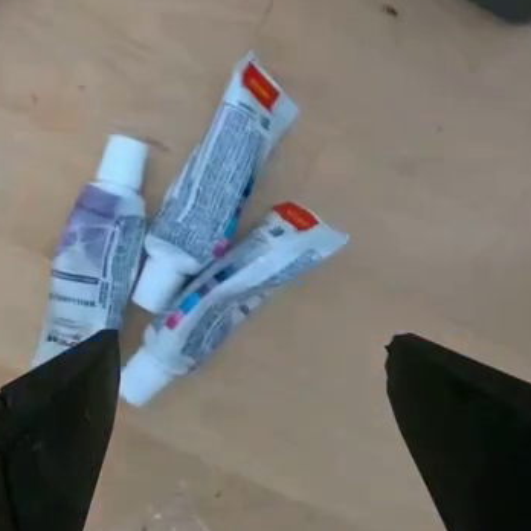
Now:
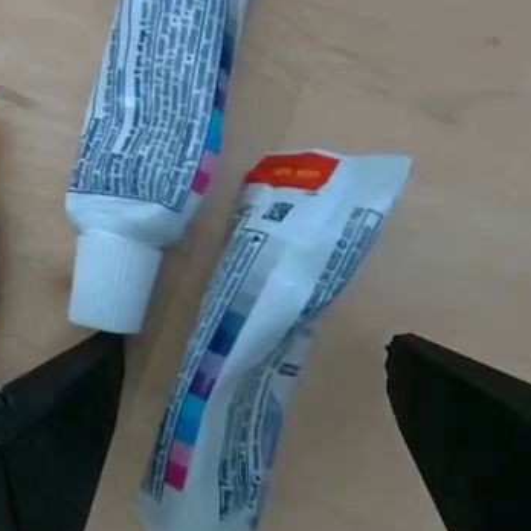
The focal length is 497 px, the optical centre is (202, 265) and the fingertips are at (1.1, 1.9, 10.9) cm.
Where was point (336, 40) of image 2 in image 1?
[341, 127]
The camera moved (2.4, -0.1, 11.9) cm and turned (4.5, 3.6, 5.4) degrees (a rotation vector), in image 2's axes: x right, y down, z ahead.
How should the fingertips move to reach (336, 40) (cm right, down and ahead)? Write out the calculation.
Match in image 1: (341, 127)
Lens distortion: small
Without the rotation = (341, 127) rotated by (-4.5, -3.6, -5.4) degrees = (294, 159)
Shift in y = 159 − 40 = 119 px
Pixels from centre = 159 − 265 = -106 px
Depth = (focal length × move down − pixels from centre × move ahead) / shift = (497 × (-0.1) − (-106) × 11.9) / 119 = (-49.7 − (-1261.4)) / 119 = 1211.7 / 119 = 10.2 cm
Right of the camera = (x − centre x) × depth / focal length = (336 − 202) × 10.2 / 497 = 2.8 cm
Down from the camera = (y − centre y) × depth / focal length = (40 − 265) × 10.2 / 497 = -4.6 cm
From the fingertips = (right, down, depth) − fingertips = (2.8, -4.6, 10.2) − (1.1, 1.9, 10.9) = (1.7, -6.5, -0.7) cm
Between the fingers? no
